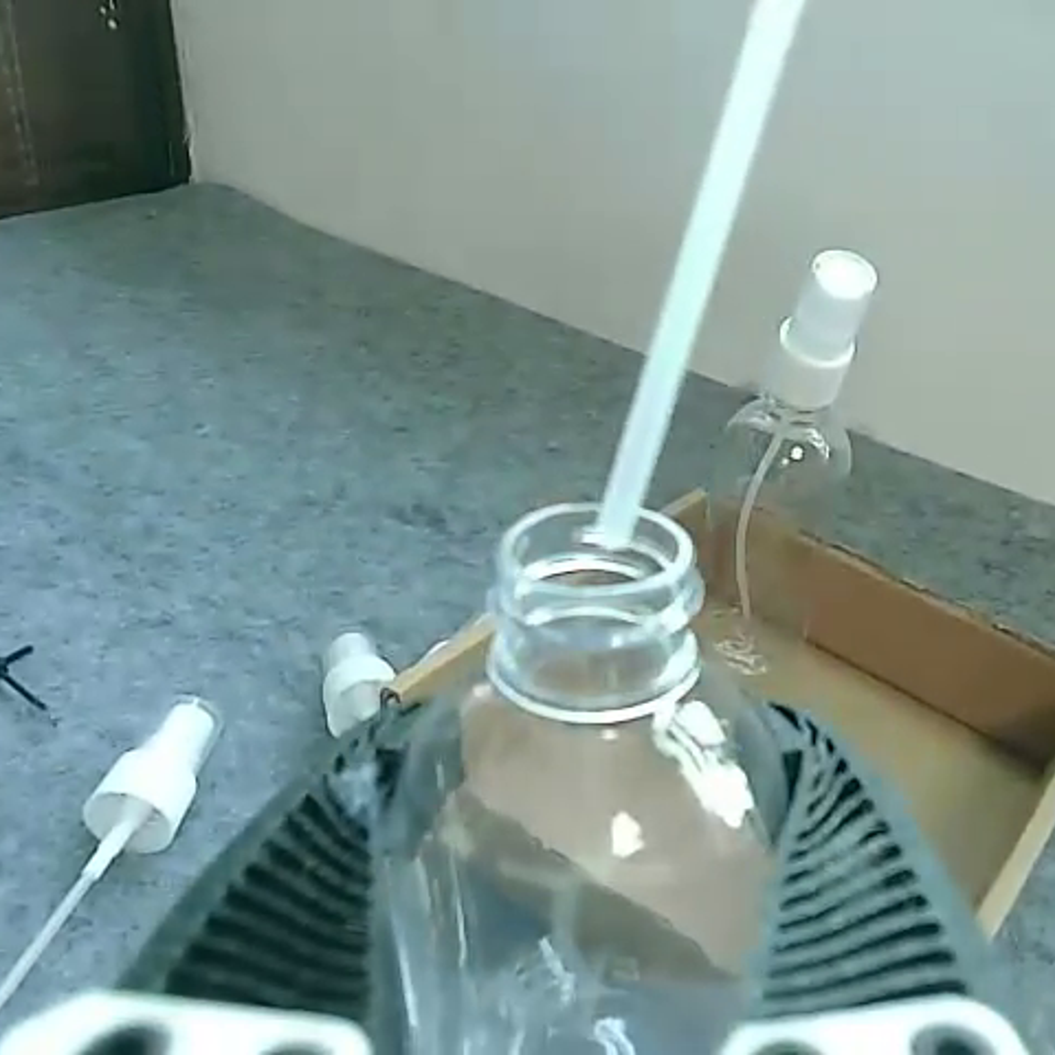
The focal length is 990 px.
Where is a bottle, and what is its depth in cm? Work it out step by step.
Location: (576, 825)
Edge pixels: (396, 780), (783, 780)
Size in pixels = 783 - 396 = 387 px
Physical size: about 3.9 cm
Distance from the camera = focal length * physical size / size in pixels = 990 * 3.9 / 387 = 10.0 cm
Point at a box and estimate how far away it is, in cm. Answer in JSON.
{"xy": [979, 719], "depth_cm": 32.5}
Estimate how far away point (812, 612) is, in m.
0.347
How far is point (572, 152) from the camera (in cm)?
53.0
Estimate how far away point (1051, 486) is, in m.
0.458
